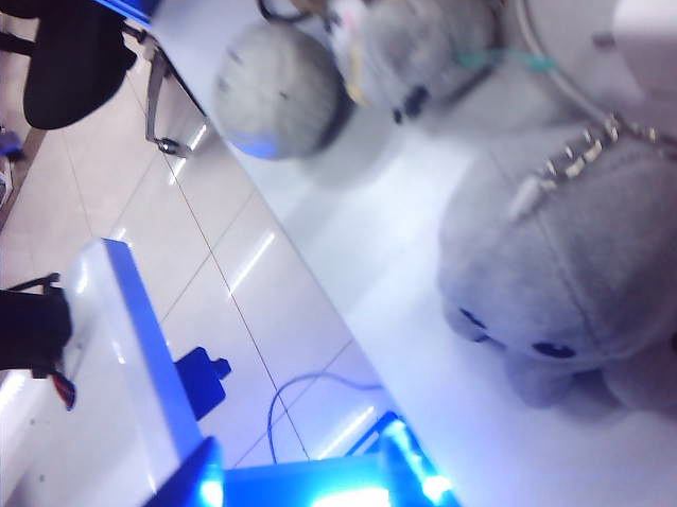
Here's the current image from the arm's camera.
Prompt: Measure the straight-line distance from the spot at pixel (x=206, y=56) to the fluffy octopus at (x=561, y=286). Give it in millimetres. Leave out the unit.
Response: 291

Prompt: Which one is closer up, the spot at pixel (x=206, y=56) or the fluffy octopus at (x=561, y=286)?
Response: fluffy octopus at (x=561, y=286)

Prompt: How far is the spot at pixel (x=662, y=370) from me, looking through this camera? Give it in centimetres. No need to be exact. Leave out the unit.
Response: 12

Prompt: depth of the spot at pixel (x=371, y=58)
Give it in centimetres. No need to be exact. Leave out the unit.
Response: 15

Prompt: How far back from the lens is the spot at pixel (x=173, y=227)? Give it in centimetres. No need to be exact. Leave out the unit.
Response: 180

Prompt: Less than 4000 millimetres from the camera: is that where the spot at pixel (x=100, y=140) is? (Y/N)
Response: Y

